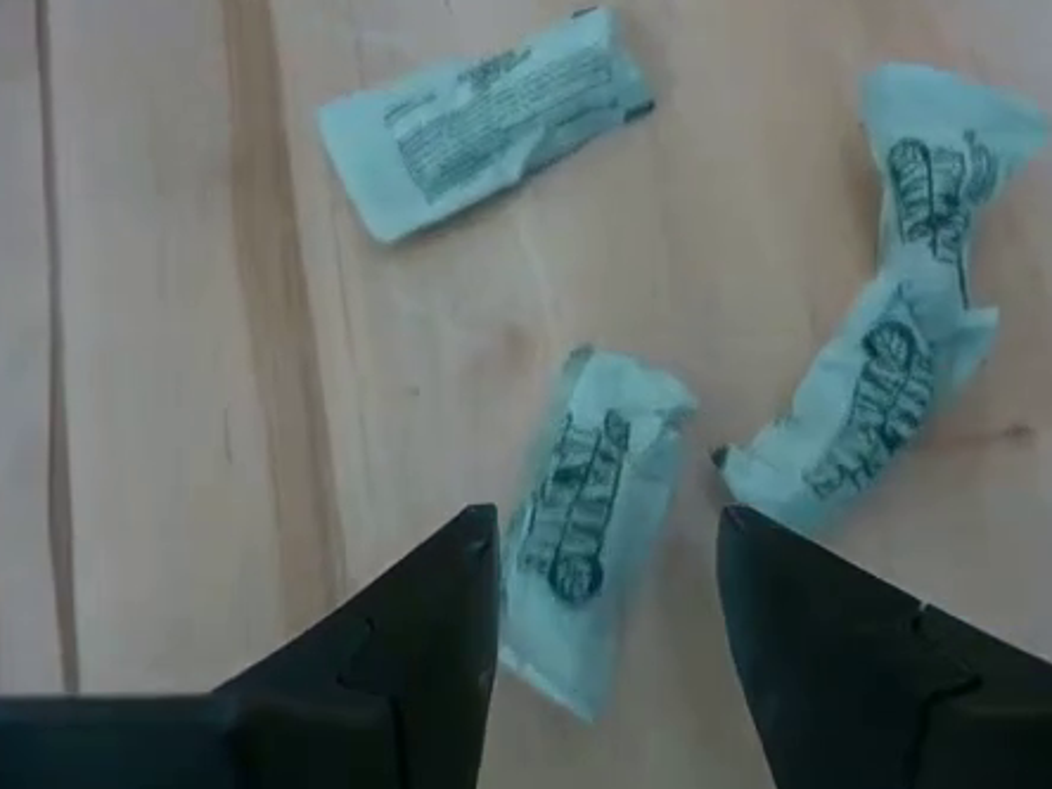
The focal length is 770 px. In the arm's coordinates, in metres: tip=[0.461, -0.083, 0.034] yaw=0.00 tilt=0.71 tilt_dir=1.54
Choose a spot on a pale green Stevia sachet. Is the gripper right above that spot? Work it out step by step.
Pale green Stevia sachet: pixel (953, 133)
Spot straight below the gripper: (609, 546)
Gap right in the picture: about 0.063 m
Gap up in the picture: about 0.071 m
Picture right, in the arm's axes = (cos(yaw), sin(yaw)) = (cos(0.00), sin(0.00)) = (1.000, 0.000)
Picture up, in the arm's axes = (-sin(yaw), cos(yaw)) = (0.000, 1.000)
Move = gap right * picture right + gap up * picture up = 0.063 * (1.000, 0.000) + 0.071 * (0.000, 1.000) = (0.063, 0.071) m
Goal = tip + move = (0.461, -0.083) + (0.063, 0.071) = (0.524, -0.012) m
Length of the move = sqrt(0.063^2 + 0.071^2) = 0.095 m
Lined up (within 0.02 m)? 0.095 >= 0.02, so no
